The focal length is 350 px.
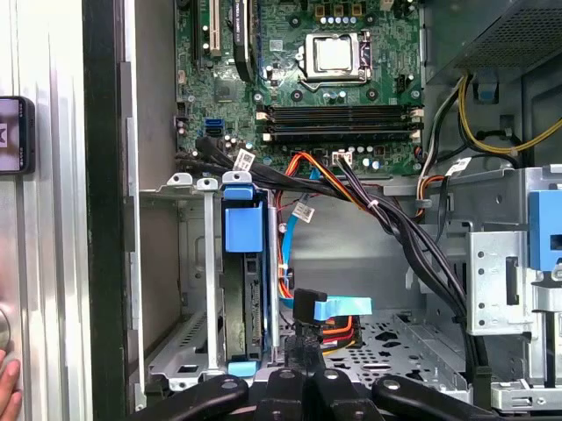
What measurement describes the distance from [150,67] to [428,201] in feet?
0.863

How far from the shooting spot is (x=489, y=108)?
0.354 meters

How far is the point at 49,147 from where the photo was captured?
364 millimetres

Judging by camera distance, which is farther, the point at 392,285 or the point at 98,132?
the point at 392,285

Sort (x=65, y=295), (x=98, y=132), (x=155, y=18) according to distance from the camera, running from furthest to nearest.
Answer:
(x=65, y=295), (x=155, y=18), (x=98, y=132)

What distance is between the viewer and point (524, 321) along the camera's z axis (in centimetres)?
20.1

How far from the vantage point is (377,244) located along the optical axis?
36.3cm

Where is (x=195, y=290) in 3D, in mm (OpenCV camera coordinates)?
(-89, 79, 359)

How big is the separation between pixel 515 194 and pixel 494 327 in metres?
0.081

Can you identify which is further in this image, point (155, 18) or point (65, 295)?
point (65, 295)

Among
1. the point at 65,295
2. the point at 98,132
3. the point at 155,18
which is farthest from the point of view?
the point at 65,295

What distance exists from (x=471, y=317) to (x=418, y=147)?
7.23 inches

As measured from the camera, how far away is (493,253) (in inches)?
7.88

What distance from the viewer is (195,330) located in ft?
0.941

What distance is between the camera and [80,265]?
366mm

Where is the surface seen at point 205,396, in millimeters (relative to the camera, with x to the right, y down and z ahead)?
(-22, 52, 99)

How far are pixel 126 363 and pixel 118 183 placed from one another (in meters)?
0.100

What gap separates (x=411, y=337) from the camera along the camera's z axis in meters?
0.298

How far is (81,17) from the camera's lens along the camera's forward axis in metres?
0.188

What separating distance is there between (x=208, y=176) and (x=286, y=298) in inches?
5.81

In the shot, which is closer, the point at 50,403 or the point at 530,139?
the point at 530,139

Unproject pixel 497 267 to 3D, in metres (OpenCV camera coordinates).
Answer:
(0.126, 0.031, 0.200)

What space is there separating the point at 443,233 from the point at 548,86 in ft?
0.593
